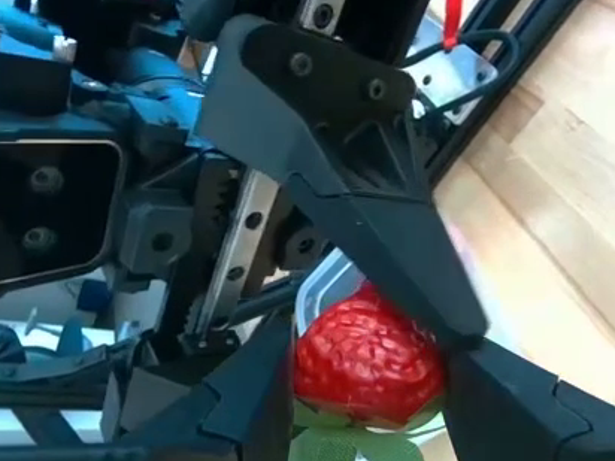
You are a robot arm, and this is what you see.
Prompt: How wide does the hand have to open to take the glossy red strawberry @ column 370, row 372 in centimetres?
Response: 2.6 centimetres

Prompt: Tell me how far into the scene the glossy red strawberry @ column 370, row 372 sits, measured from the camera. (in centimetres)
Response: 8.9 centimetres

